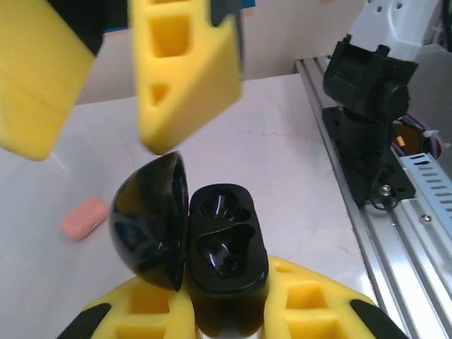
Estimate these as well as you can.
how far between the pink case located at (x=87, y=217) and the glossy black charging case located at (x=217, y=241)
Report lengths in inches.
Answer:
13.8 in
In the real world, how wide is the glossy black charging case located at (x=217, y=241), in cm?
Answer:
4.1 cm
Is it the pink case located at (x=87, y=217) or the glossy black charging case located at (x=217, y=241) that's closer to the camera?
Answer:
The glossy black charging case
